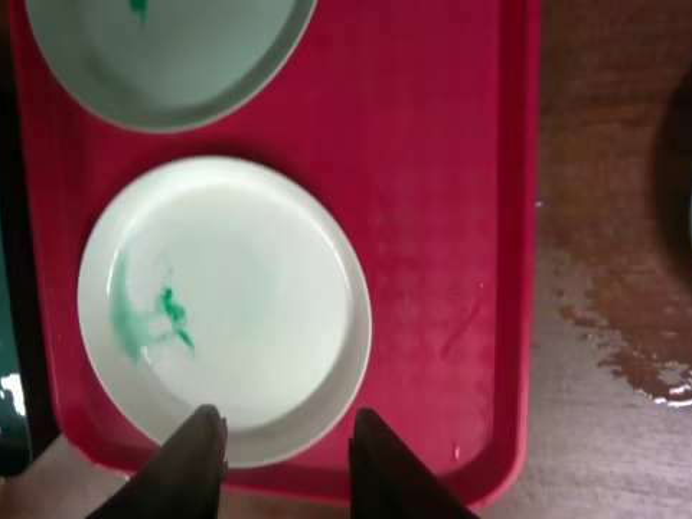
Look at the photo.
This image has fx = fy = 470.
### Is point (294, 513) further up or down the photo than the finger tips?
Point (294, 513) is further down in the photo.

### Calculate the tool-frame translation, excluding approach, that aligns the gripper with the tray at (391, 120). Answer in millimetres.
Shift 59mm right and 33mm up.

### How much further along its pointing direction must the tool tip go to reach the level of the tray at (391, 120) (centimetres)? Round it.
The tray at (391, 120) is 20cm ahead.

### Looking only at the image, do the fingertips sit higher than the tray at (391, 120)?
No.

